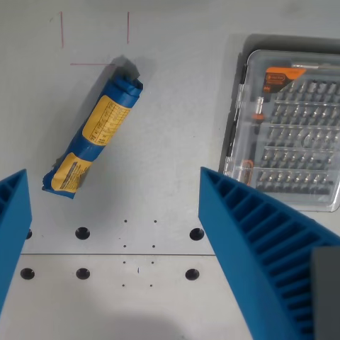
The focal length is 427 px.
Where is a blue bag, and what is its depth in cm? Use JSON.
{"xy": [96, 136], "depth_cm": 43.2}
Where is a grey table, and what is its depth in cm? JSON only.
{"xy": [186, 105], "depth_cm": 45.9}
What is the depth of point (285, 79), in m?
0.440
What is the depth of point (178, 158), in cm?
48.6
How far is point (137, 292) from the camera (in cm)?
56.8
